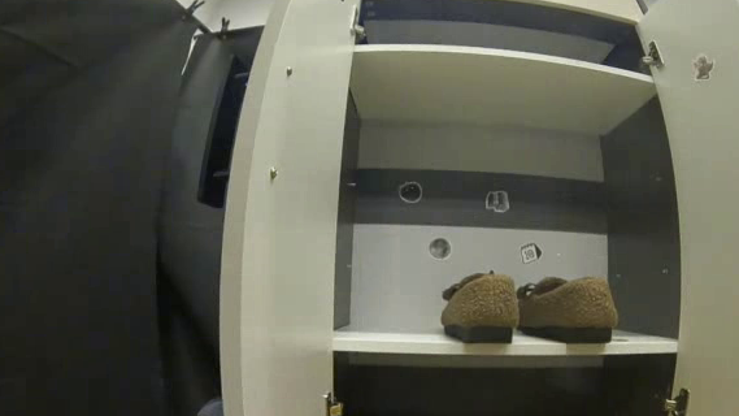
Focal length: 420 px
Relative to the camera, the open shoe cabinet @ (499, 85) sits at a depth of 24.5 in.
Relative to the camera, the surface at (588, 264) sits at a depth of 27.3 in.
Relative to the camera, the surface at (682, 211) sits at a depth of 16.9 in.
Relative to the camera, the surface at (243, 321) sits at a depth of 8.6 in.
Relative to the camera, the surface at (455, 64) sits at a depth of 23.1 in.
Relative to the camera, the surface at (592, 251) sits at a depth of 27.5 in.
